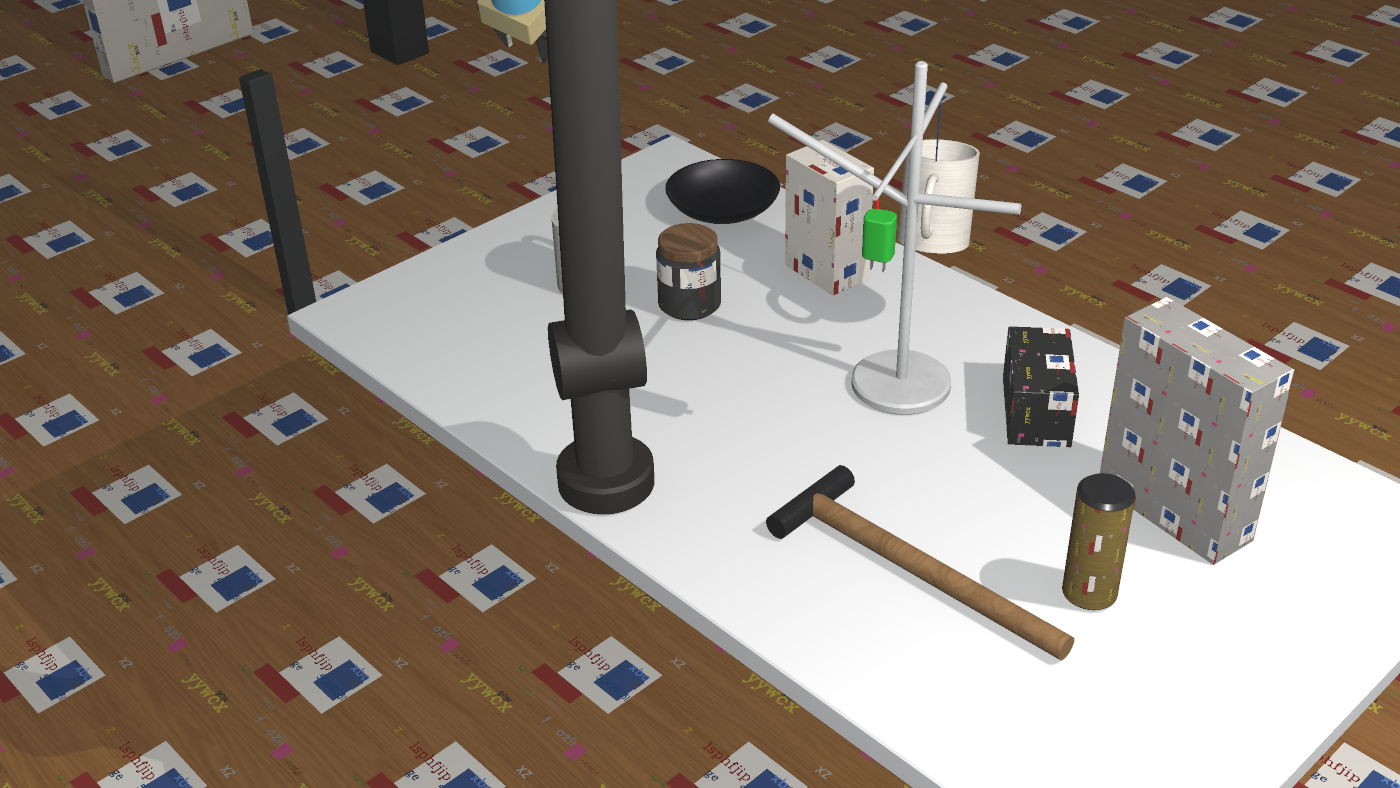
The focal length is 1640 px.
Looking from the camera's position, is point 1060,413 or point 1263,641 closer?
point 1263,641

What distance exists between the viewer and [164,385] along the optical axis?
9.800ft

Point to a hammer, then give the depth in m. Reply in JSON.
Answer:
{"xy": [912, 560], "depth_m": 1.607}

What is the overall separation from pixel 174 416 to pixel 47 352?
35.8 cm

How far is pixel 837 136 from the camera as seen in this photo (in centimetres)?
369.6

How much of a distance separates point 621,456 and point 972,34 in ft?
8.916

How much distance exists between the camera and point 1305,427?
9.235ft

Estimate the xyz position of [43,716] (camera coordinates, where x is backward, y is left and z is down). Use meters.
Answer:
(-2.347, 0.941, 0.462)

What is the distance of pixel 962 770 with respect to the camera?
142.4cm

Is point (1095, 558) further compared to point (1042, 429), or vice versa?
point (1042, 429)

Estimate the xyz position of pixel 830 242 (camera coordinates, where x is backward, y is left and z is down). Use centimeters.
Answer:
(-198.6, -15.8, -18.4)

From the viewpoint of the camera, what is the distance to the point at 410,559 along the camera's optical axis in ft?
8.518

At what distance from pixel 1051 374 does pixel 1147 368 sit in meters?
0.176

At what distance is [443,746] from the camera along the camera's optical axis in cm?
228.6

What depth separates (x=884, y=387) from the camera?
1849 mm

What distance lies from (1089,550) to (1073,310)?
1.652 m

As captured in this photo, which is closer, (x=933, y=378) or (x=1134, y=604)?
(x=1134, y=604)

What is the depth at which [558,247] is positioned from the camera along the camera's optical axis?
2002 millimetres
